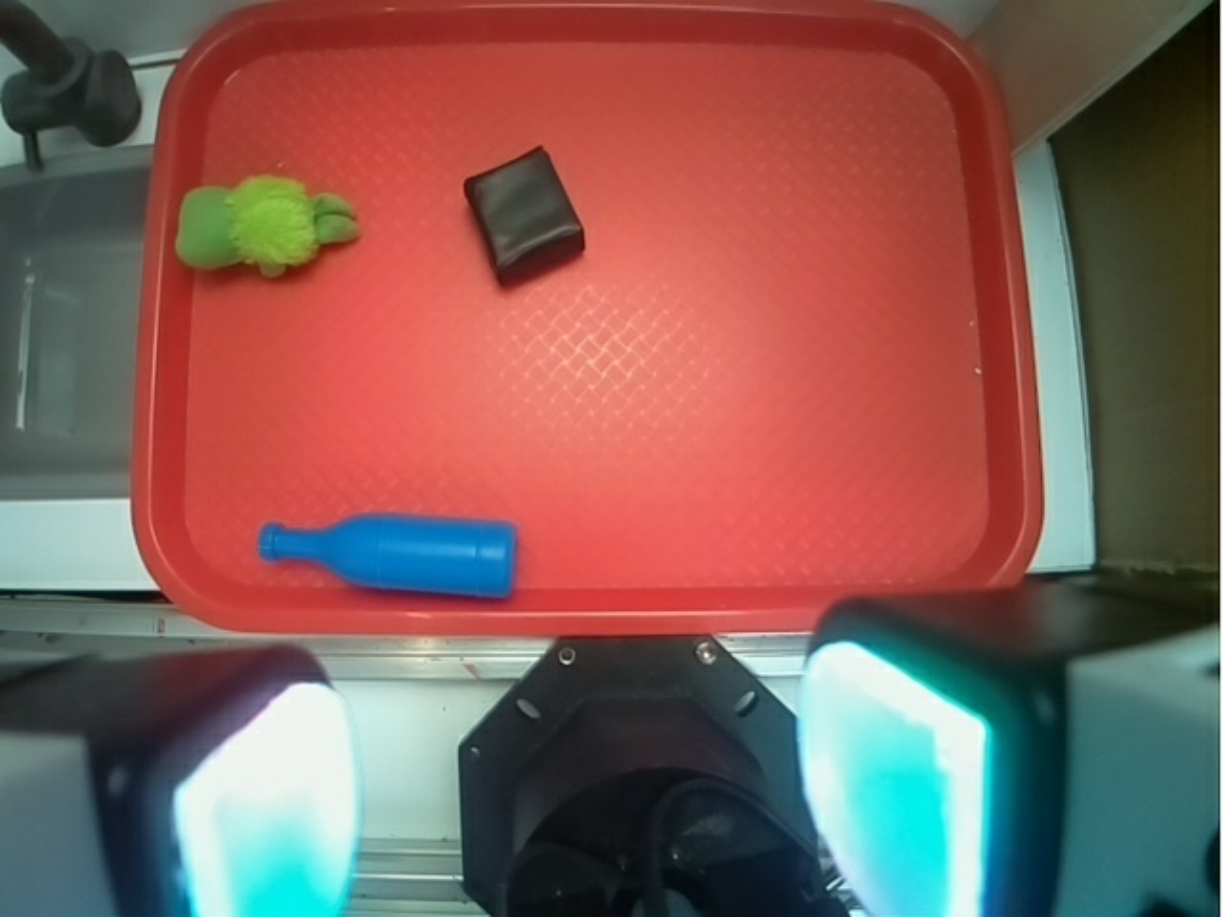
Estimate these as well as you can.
the blue bottle at pixel (394, 558) distance from lens (meters) = 0.257
the black block at pixel (526, 213) distance from lens (meters) = 0.264
true width of the black block at pixel (526, 213) (meters) = 0.040
est. length of the blue bottle at pixel (394, 558) (meters) = 0.109
